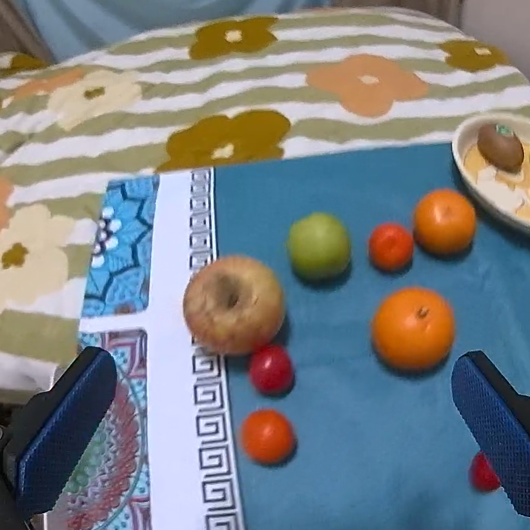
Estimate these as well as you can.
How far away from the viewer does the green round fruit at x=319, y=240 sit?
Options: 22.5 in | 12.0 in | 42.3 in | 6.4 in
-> 12.0 in
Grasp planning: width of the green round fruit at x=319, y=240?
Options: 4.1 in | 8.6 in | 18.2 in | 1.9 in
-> 1.9 in
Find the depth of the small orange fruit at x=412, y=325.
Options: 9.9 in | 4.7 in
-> 9.9 in
